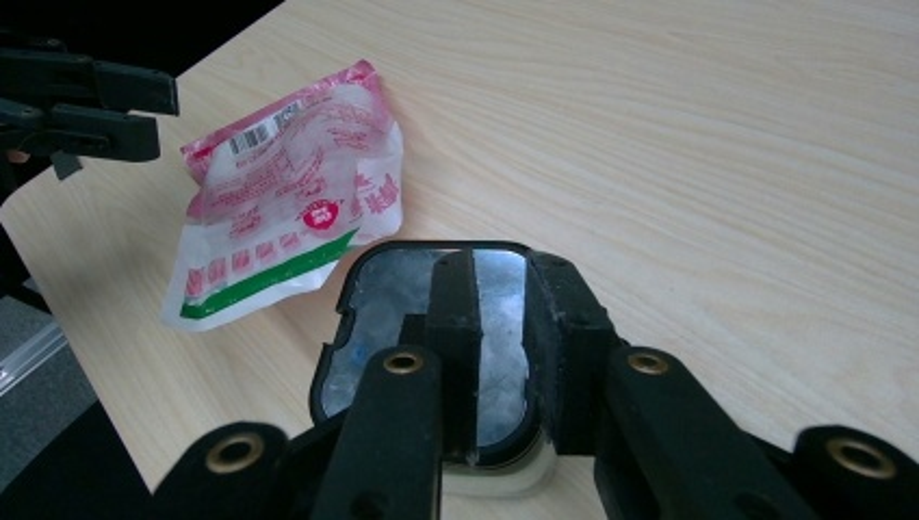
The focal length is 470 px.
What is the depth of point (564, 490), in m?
0.20
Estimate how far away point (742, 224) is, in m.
0.24
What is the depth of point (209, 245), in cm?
25.9
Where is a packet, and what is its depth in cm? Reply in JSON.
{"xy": [298, 167], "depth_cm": 29.1}
